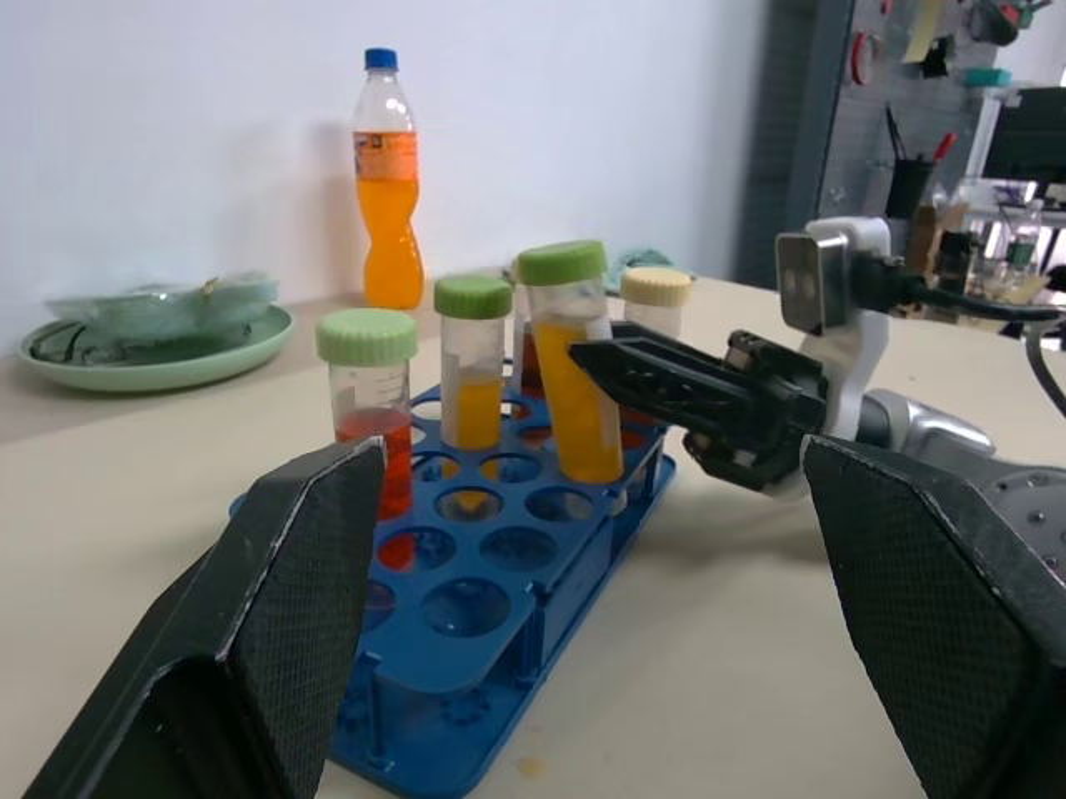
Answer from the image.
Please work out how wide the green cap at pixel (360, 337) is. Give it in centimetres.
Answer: 3.3 cm or so.
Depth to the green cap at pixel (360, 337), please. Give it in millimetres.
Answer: Looks like 218 mm.
